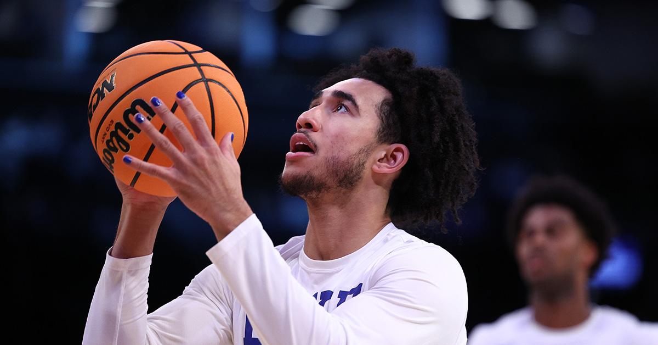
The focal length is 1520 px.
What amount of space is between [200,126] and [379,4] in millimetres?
12161

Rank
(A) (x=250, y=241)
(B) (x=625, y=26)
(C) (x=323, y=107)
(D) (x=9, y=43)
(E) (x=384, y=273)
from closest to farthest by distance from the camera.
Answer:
(A) (x=250, y=241) < (E) (x=384, y=273) < (C) (x=323, y=107) < (D) (x=9, y=43) < (B) (x=625, y=26)

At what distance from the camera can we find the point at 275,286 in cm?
422

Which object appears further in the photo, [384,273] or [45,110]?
[45,110]

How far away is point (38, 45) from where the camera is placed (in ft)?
48.8

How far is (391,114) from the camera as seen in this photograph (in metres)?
6.46

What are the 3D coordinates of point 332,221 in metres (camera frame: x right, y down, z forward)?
(0.01, 0.19, 6.01)

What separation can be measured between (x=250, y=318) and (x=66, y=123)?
11.6m

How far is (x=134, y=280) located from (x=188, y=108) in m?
1.21

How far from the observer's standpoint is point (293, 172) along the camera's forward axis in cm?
579

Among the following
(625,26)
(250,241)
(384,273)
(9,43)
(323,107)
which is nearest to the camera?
(250,241)

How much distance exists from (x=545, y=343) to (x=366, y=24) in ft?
20.5

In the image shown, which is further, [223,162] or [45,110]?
[45,110]

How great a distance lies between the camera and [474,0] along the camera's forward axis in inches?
655

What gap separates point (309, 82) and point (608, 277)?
4657 millimetres

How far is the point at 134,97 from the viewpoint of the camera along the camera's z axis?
488 cm

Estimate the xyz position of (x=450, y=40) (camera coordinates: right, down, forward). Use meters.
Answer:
(1.36, -1.47, 16.94)

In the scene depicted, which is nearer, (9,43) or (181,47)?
(181,47)

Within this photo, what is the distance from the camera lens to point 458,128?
21.8 feet

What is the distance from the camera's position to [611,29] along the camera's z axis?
60.0ft

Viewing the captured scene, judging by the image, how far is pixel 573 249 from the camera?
1087 cm

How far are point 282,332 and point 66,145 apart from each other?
38.8 feet

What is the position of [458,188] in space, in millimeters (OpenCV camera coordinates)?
(574, 72, 6734)
